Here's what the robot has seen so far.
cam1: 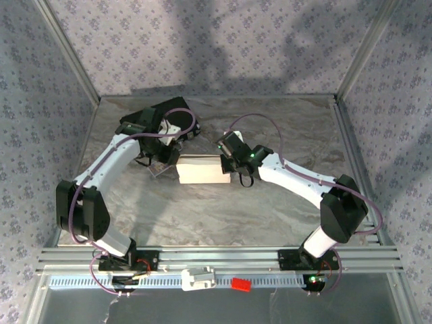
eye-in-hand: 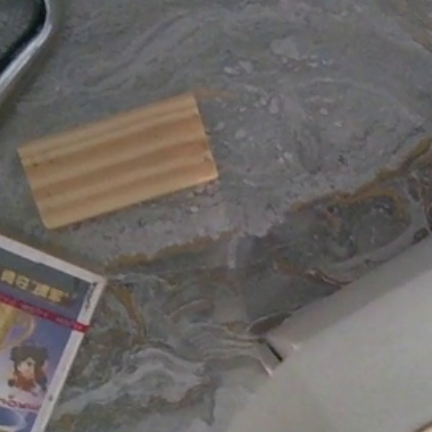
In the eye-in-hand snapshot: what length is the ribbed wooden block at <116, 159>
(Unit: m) 0.060
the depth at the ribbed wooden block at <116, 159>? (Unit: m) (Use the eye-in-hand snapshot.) 0.204
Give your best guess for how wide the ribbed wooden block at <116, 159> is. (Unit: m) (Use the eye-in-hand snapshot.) 0.029
